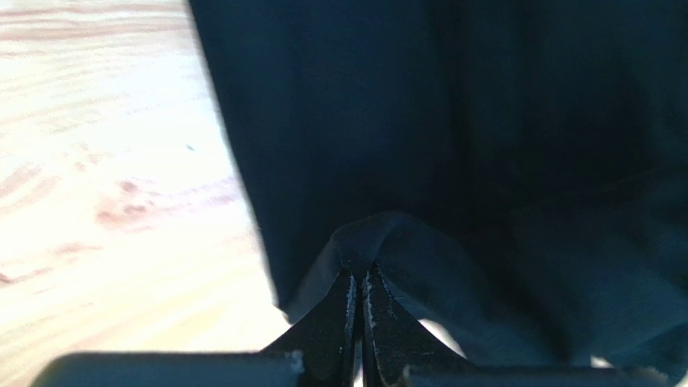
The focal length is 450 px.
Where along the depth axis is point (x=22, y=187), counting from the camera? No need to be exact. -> Approx. 8 inches.
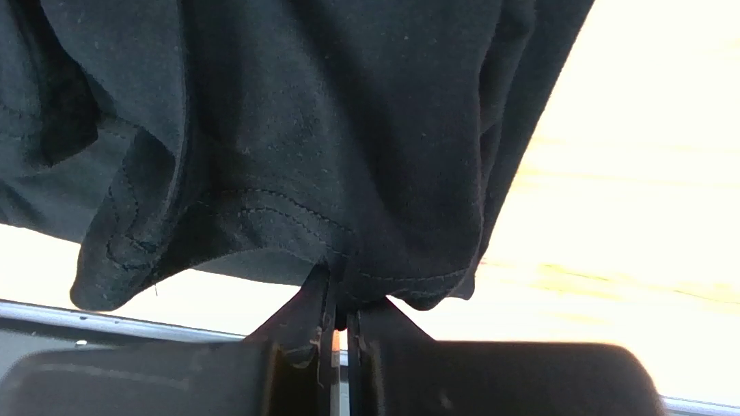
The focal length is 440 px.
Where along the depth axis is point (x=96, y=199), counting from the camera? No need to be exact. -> Approx. 7 inches.
